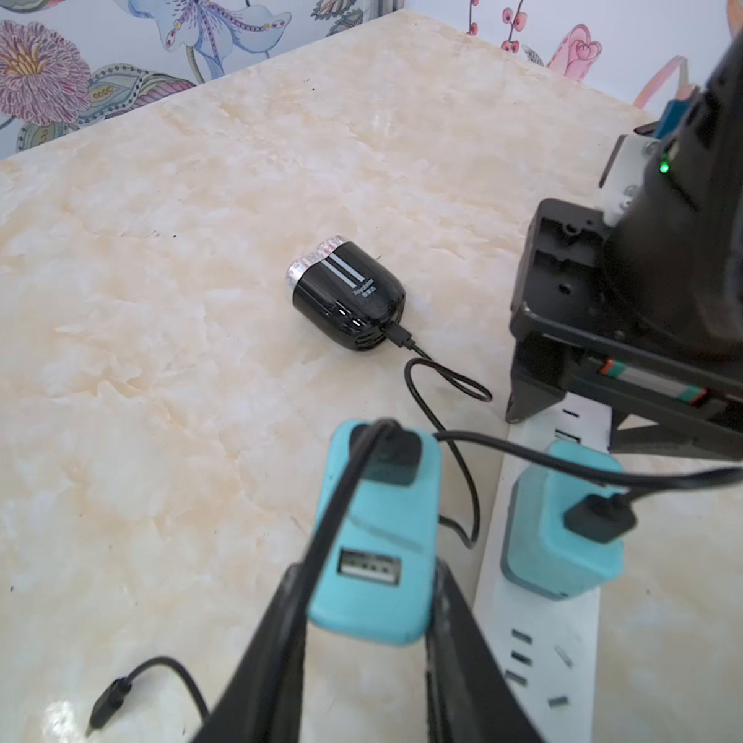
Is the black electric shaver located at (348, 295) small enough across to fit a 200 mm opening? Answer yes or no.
yes
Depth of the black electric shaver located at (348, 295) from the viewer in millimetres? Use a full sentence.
The range from the camera to the black electric shaver located at (348, 295) is 241 mm.
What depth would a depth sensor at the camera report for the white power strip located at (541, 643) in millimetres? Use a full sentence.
The range from the camera to the white power strip located at (541, 643) is 156 mm.
